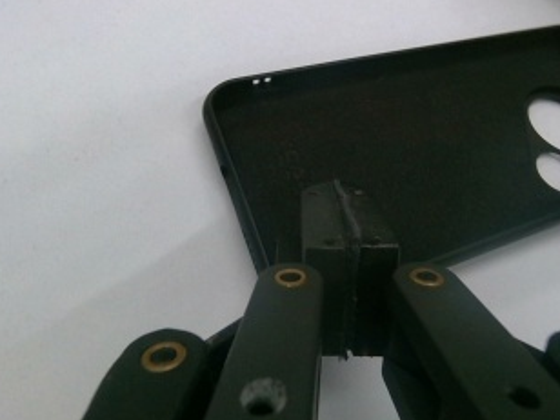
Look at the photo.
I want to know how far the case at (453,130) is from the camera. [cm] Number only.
14.2

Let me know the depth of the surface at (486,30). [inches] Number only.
6.9

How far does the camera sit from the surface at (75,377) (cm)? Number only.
9.2

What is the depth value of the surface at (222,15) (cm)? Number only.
15.9

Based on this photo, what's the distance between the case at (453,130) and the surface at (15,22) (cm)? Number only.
16.3

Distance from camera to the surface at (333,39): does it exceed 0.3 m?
No.

